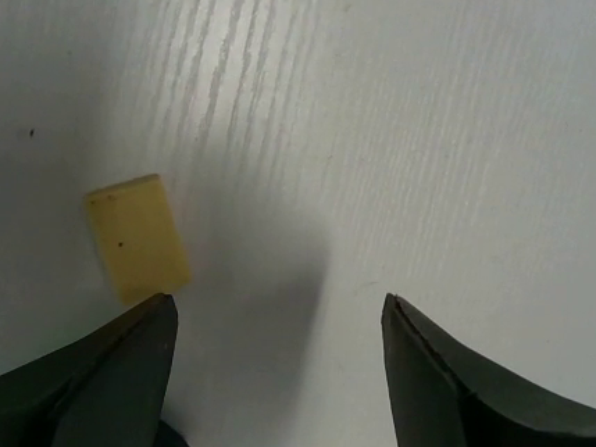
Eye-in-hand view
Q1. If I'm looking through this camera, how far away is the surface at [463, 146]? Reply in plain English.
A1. The depth is 19.1 centimetres.

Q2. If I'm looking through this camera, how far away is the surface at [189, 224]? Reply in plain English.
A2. The depth is 16.8 centimetres.

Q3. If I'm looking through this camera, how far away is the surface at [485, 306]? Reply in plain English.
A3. The depth is 20.9 centimetres.

